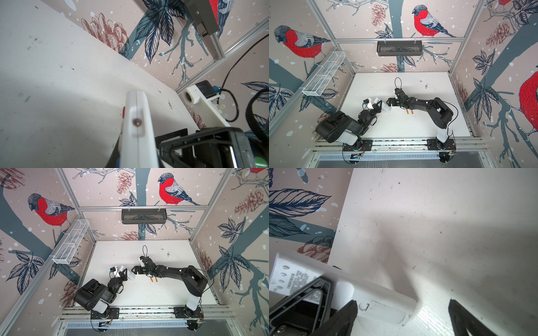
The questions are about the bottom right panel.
Query: Project the fingertip-to-battery cover at (384, 311) vector onto the approach axis: how long is it (cm)?
Result: approx. 1.9cm
Query: What is the up/down distance the TCP must travel in the tool frame to align with the battery cover at (384, 311) (cm)?
Result: 4.0cm down
Query: Looking at the image, how far left or right of the fingertips is the battery cover at (384, 311) (cm)?
Result: 2.5cm to the left
